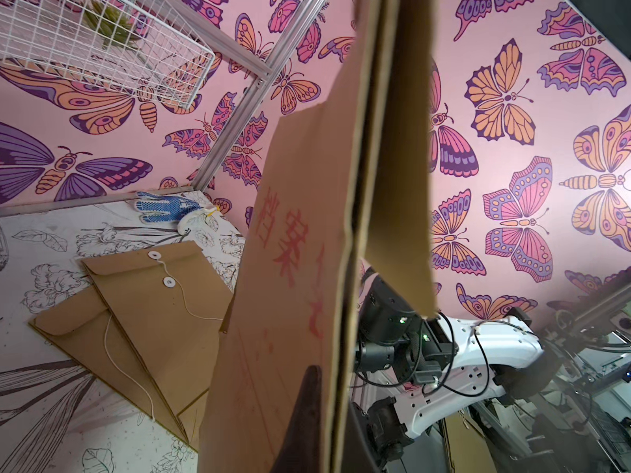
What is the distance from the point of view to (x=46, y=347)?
1.232 ft

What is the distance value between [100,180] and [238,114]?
383mm

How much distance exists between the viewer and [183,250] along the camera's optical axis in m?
0.643

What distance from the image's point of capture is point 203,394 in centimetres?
46.3

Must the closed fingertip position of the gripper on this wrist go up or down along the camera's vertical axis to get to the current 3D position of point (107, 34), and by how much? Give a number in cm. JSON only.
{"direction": "up", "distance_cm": 29.4}

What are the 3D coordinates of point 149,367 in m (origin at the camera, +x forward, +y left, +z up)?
(0.435, 0.262, -0.195)

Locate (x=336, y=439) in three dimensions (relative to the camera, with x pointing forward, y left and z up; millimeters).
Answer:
(62, -5, -44)

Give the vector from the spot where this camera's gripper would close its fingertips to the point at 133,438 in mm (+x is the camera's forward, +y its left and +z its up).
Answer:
(276, 248, -207)

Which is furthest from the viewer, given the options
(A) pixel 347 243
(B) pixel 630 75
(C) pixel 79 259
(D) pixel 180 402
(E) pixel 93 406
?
(B) pixel 630 75

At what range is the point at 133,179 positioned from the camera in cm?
67.0

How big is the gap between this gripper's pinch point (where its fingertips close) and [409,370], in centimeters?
28.3

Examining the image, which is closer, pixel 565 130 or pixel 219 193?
pixel 565 130

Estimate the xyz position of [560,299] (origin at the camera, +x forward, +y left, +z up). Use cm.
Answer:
(67.1, -64.2, -15.3)

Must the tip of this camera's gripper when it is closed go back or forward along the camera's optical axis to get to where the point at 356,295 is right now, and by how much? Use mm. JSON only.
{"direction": "back", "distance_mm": 23}

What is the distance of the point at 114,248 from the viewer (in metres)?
0.540

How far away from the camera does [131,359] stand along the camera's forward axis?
0.429 metres

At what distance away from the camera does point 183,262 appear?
622 millimetres

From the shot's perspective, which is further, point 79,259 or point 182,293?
point 182,293

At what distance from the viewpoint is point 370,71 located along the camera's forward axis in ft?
0.228

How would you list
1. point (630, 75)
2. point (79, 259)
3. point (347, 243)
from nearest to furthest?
1. point (347, 243)
2. point (79, 259)
3. point (630, 75)

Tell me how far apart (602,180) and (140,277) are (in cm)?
102.2

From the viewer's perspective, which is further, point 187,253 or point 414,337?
point 187,253

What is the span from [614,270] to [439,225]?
412 millimetres

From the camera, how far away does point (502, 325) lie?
43.5cm

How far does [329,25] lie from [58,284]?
782 mm

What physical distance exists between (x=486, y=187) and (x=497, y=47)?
0.989 feet

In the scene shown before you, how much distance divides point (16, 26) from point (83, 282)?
339 mm
